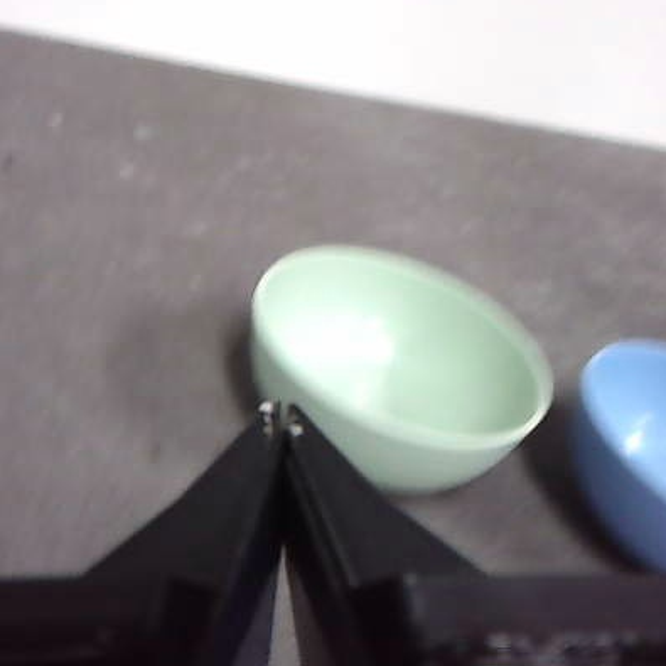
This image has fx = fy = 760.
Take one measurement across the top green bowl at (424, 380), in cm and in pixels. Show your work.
Real size ≈ 13.3 cm
Edges: (272, 267), (510, 450)
Size in the image = sqrt((510 - 272)^2 + (450 - 267)^2) = 300 px
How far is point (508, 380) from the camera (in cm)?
36.2
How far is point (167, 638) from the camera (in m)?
0.06
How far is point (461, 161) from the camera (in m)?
0.76
